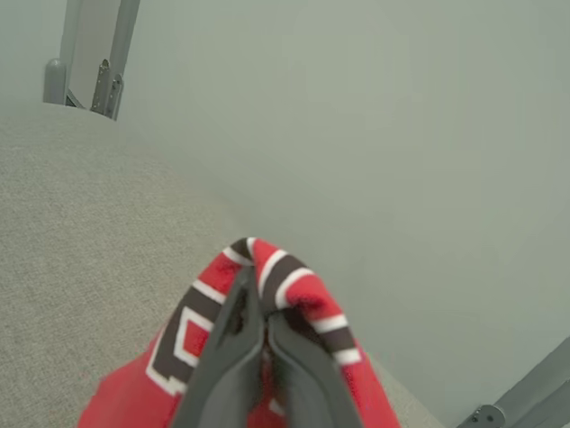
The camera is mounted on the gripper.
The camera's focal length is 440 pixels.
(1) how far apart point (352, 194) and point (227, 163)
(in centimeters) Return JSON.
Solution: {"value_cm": 27}
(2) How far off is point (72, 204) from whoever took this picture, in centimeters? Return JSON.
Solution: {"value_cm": 34}
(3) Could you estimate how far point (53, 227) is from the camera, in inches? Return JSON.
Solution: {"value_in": 12}
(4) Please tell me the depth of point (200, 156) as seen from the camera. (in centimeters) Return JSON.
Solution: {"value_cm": 88}
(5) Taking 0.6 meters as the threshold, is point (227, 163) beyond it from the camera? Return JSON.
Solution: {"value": true}
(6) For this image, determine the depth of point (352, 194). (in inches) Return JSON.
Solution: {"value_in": 27}
